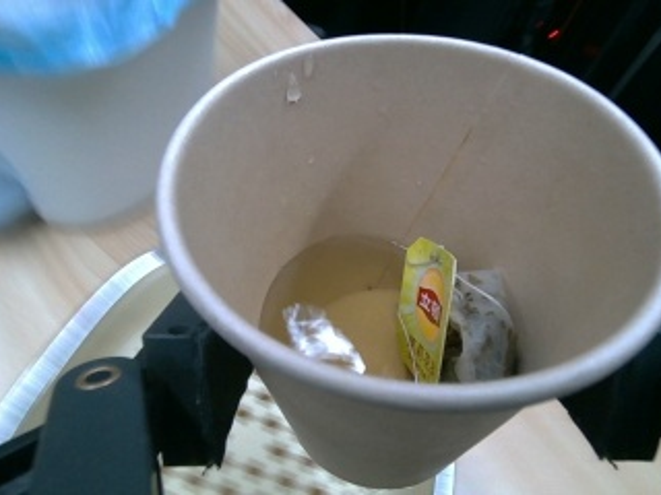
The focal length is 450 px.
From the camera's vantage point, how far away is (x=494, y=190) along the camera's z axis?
0.103 metres

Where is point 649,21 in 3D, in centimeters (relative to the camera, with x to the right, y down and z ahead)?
(107.6, -76.3, 144.9)

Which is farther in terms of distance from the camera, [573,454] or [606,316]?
[573,454]

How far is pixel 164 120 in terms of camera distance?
32.0cm

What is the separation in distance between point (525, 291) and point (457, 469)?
9.31 inches

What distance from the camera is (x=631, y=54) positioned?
1623 mm

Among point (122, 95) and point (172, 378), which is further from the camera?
point (122, 95)

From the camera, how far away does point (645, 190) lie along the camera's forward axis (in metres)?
0.064

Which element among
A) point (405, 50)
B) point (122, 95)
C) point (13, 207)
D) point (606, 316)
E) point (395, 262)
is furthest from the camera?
point (13, 207)

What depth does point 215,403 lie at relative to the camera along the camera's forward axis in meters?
0.074

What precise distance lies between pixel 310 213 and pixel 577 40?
214.4cm

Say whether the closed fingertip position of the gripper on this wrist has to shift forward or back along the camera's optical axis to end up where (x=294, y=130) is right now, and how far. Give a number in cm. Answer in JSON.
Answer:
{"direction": "back", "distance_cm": 1.9}

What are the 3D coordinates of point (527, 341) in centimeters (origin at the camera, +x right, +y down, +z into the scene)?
(4.3, 2.0, 9.5)

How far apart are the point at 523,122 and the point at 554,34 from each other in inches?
84.88

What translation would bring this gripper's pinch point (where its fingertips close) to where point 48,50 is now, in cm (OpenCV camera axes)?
(-13.7, -9.2, 8.8)

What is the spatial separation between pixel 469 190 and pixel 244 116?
0.060m

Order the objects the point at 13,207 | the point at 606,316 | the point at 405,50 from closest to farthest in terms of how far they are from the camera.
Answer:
1. the point at 606,316
2. the point at 405,50
3. the point at 13,207

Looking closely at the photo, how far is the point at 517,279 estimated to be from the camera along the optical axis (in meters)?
0.102

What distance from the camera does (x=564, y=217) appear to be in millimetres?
84

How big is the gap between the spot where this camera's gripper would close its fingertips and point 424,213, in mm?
28

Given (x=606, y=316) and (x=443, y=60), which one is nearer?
(x=606, y=316)

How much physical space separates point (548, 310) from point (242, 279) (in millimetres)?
63

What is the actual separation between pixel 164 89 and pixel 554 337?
0.971ft

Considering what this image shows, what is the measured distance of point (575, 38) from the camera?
1803 millimetres

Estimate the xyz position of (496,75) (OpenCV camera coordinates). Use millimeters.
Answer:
(33, -34, 86)

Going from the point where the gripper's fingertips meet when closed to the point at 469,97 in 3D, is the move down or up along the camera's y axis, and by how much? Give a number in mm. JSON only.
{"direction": "up", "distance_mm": 38}

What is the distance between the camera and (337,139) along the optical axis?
0.336 ft
